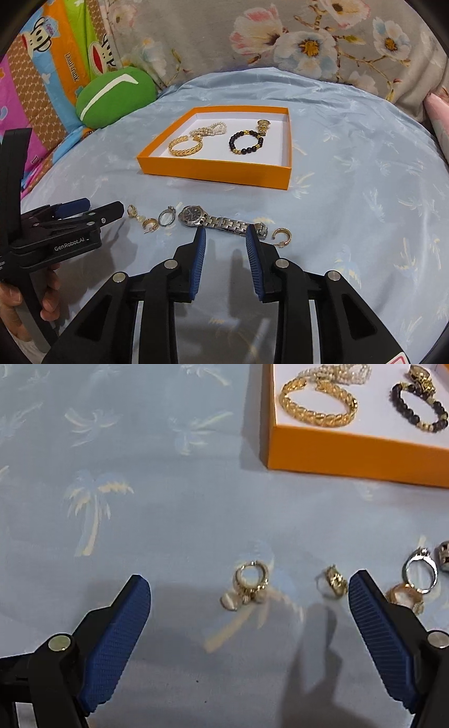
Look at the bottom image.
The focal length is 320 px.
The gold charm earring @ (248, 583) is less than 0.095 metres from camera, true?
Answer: no
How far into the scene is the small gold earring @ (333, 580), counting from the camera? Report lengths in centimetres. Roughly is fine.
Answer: 14 centimetres
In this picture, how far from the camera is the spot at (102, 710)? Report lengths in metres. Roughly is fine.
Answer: 0.11 metres
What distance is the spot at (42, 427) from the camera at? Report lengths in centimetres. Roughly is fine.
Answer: 21 centimetres
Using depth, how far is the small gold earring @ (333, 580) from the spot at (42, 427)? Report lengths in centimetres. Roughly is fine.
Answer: 23 centimetres
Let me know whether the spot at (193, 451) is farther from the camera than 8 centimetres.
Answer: yes
